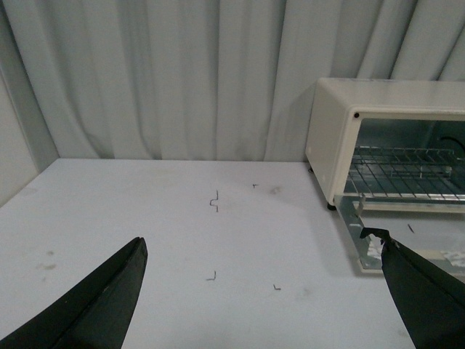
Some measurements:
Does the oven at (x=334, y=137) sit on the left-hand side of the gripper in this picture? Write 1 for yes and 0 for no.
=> 0
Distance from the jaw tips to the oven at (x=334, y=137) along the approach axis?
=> 37.0cm
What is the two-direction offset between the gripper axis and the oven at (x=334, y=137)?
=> right: 16.1cm / down: 11.1cm
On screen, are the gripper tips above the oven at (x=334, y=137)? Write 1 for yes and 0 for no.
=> 0
